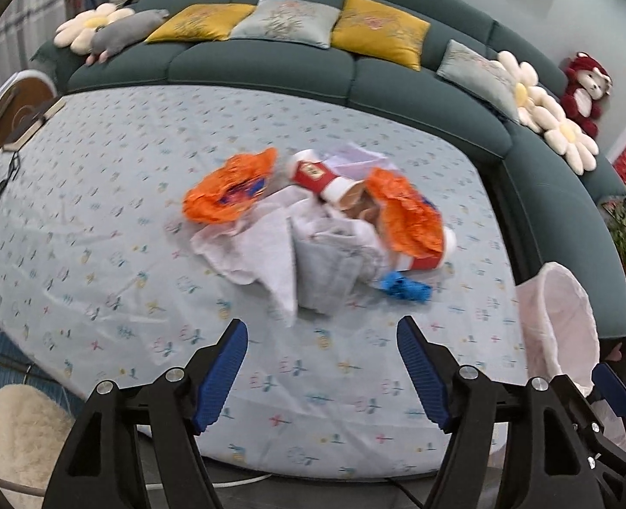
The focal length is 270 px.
Which of the spot at (276,167) or the spot at (294,112) is the shorter distance from the camera?
The spot at (276,167)
closer to camera: the spot at (231,117) or the spot at (192,61)?
The spot at (231,117)
What's nearer the camera in this picture, the spot at (434,387) or the spot at (338,92)?
The spot at (434,387)
Could you tell me how far apart the spot at (338,92) and the spot at (231,117) really are?
Around 0.542 m
What's the range from the camera to the spot at (306,205)?
Around 0.289 m
How distant is the spot at (192,61) from the spot at (434,387)?
Around 1.120 m
How far are the spot at (294,112) and the spot at (306,205) from each other?
Around 0.266 m
